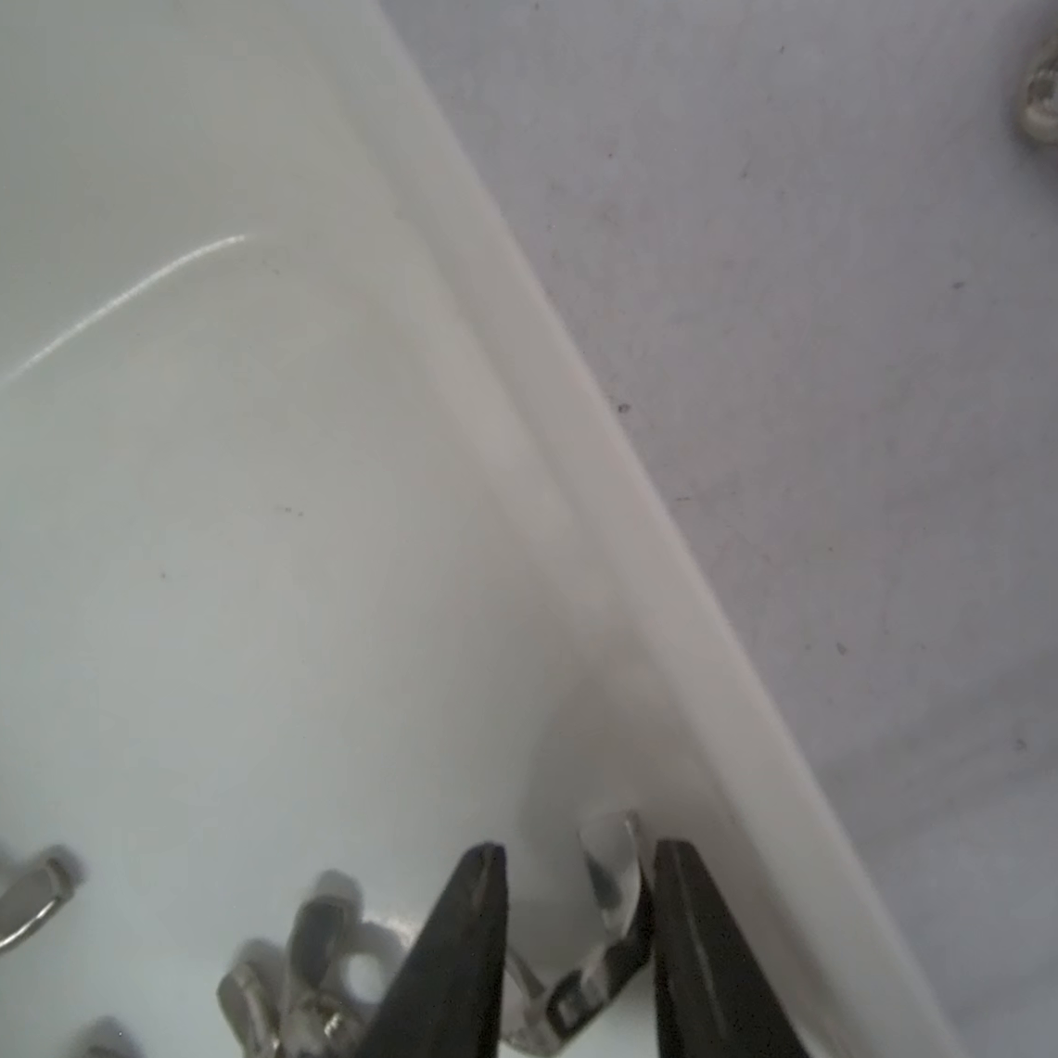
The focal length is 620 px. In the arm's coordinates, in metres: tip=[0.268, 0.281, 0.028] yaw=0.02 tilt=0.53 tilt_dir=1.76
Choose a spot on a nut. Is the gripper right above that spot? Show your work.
Nut: pixel (581, 998)
Spot straight below the gripper: (597, 840)
Error right in the picture ≈ -0.002 m
Error up in the picture ≈ -0.019 m
Picture right, in the arm's axes = (cos(yaw), sin(yaw)) = (cos(0.02), sin(0.02)) = (1.000, 0.020)
Picture up, in the arm's axes = (-sin(yaw), cos(yaw)) = (-0.020, 1.000)
Move = error right · picture right + error up · picture up = -0.002 · (1.000, 0.020) + (-0.019) · (-0.020, 1.000) = (-0.002, -0.019) m
New position = tip + move = (0.268, 0.281) + (-0.002, -0.019) = (0.266, 0.262) m
Length of the move = √((-0.002)² + (-0.019)²) = 0.019 m
Lined up (within 0.02 m)? 0.019 < 0.02, so yes
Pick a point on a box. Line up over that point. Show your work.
Box: pixel (99, 592)
Spot straight below the gripper: (597, 840)
Error right in the picture ≈ -0.092 m
Error up in the picture ≈ 0.040 m
Picture right, in the arm's axes = (cos(yaw), sin(yaw)) = (cos(0.02), sin(0.02)) = (1.000, 0.020)
Picture up, in the arm's axes = (-sin(yaw), cos(yaw)) = (-0.020, 1.000)
Move = error right · picture right + error up · picture up = -0.092 · (1.000, 0.020) + 0.040 · (-0.020, 1.000) = (-0.093, 0.038) m
New position = tip + move = (0.268, 0.281) + (-0.093, 0.038) = (0.175, 0.319) m
Length of the move = √((-0.093)² + 0.038²) = 0.100 m
Already lined up (within 0.02 m)? 0.100 ≥ 0.02, so no
